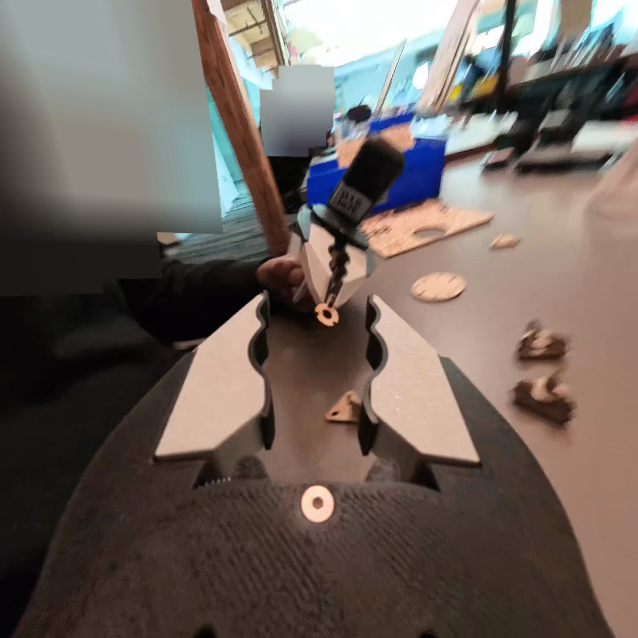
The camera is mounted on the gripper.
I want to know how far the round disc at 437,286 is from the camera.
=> About 0.301 m.
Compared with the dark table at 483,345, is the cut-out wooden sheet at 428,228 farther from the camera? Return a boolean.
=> True
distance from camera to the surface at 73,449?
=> About 0.197 m.
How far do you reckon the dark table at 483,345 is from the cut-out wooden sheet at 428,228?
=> About 0.279 m.
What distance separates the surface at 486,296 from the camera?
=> About 0.271 m.
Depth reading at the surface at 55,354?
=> About 0.228 m.
